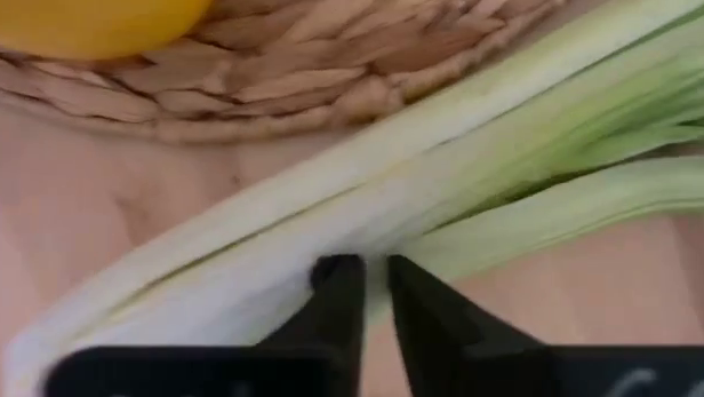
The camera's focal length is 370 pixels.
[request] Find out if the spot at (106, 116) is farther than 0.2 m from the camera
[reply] nope
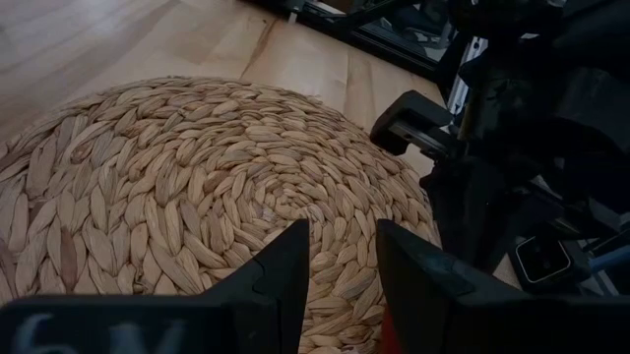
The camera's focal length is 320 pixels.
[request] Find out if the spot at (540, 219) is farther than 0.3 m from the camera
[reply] nope
